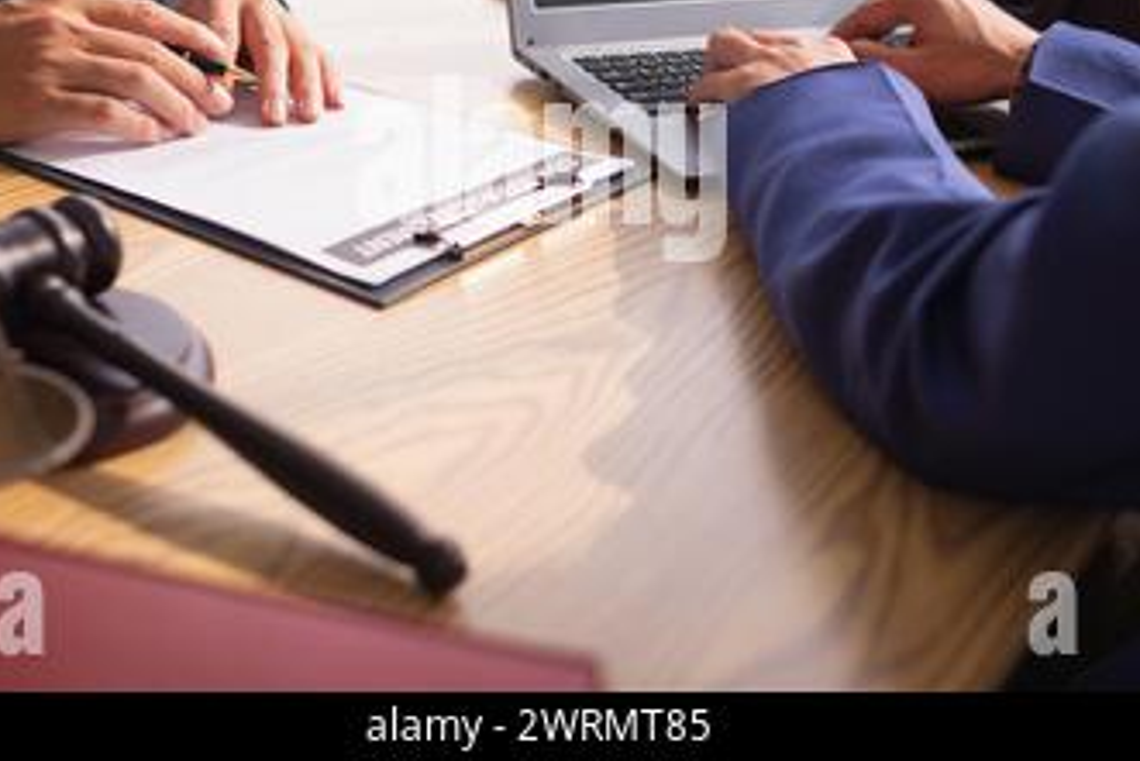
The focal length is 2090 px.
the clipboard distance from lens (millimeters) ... 1091
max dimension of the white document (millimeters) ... 334
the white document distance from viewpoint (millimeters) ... 1146
